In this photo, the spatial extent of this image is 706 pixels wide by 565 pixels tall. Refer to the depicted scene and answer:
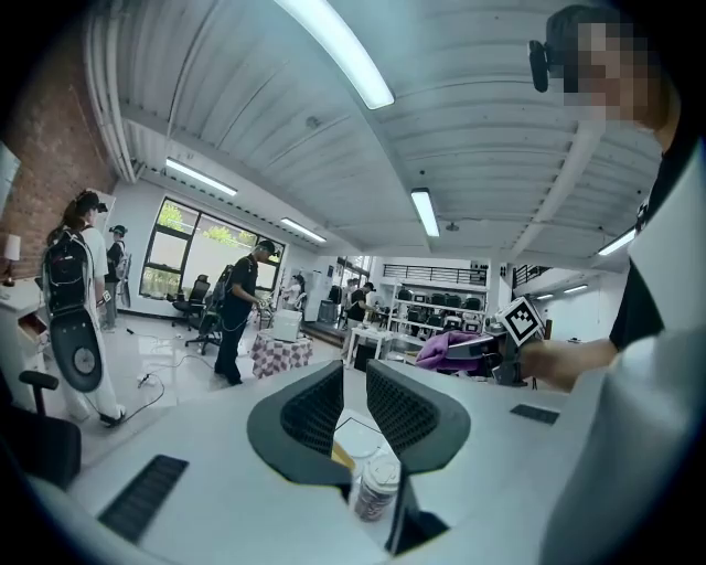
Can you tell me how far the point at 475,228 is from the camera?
9.466 ft

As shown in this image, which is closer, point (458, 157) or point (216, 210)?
point (458, 157)

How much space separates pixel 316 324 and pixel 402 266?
385.1 cm

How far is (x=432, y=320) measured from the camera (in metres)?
3.494

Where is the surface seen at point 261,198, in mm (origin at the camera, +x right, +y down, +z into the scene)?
(-2026, -1799, 3167)

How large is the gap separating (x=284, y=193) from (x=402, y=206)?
2175mm

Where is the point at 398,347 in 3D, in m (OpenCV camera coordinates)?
(1.055, 1.609, 3.810)

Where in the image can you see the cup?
(377,487)

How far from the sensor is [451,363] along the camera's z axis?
0.893ft

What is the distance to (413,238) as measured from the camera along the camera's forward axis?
13.172 feet

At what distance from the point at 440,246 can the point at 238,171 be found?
4.666m

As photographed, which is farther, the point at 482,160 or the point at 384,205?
the point at 384,205

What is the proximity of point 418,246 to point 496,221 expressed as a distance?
241.2 cm

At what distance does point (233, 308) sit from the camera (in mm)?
1572

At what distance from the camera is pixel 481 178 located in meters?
1.656

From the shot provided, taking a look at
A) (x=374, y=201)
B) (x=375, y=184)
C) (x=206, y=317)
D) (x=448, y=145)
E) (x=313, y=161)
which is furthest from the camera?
(x=374, y=201)

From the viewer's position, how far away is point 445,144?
4.500 feet

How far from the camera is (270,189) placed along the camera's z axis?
2533mm
